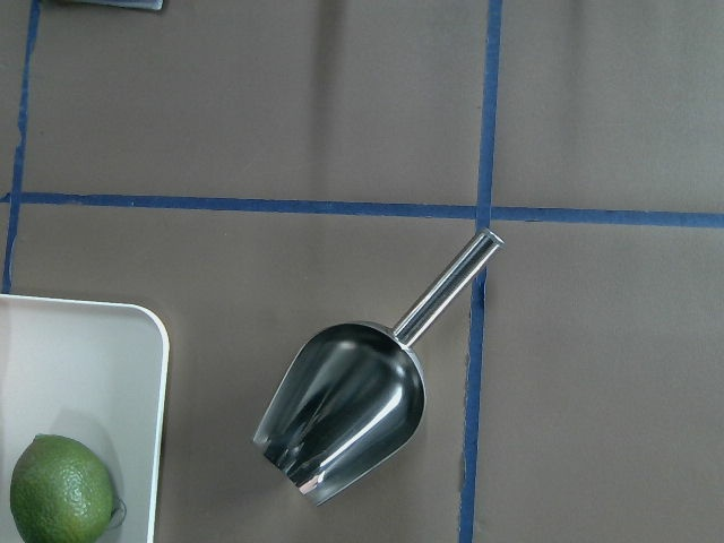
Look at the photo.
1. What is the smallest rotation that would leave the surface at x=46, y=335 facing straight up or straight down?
0 degrees.
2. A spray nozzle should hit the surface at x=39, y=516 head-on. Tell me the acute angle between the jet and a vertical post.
8 degrees.
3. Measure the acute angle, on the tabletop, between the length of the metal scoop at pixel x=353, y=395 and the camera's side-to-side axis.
43 degrees.
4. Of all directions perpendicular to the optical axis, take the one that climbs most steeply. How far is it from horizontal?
10 degrees.
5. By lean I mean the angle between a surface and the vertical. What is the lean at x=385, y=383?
82 degrees.
